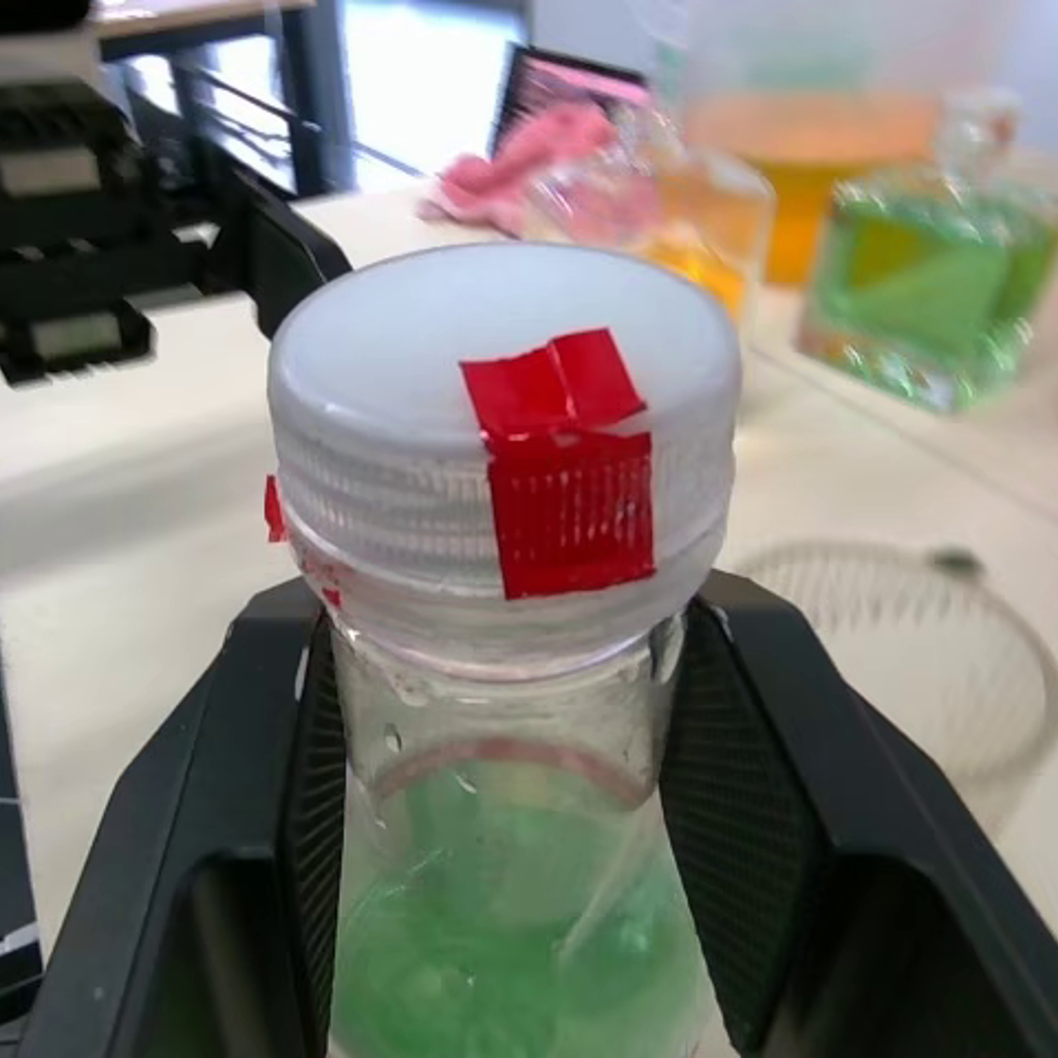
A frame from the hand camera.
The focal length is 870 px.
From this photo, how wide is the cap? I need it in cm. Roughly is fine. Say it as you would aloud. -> Three centimetres.
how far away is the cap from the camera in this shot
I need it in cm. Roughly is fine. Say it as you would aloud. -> Six centimetres.
